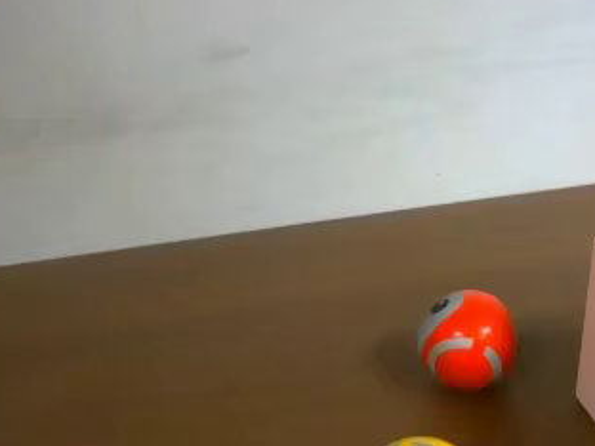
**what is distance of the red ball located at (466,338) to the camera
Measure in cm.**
34.9 cm

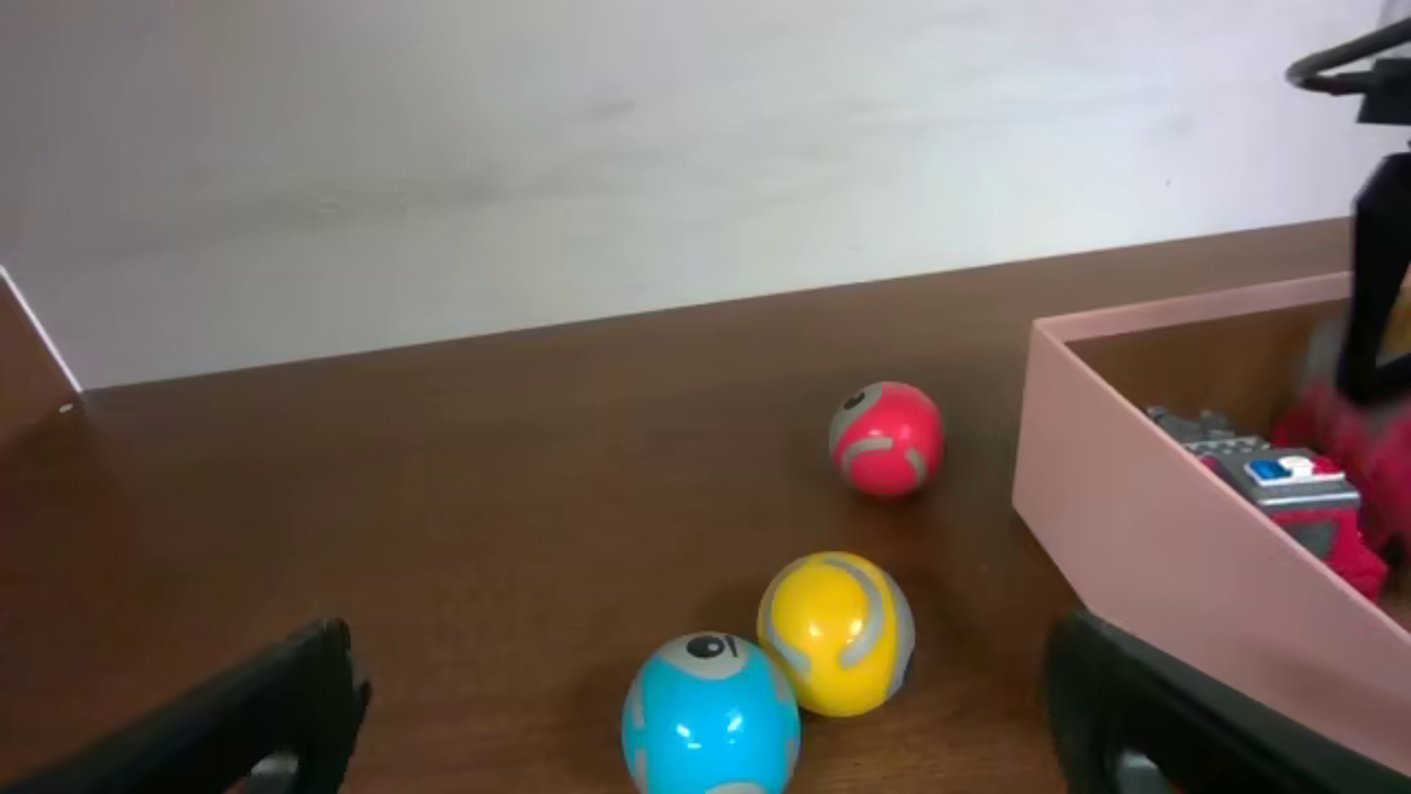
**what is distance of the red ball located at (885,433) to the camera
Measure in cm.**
34.9 cm

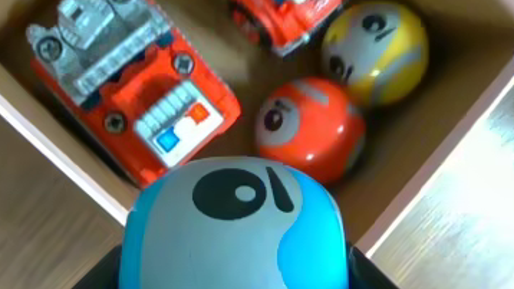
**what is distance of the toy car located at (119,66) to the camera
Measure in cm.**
20.7 cm

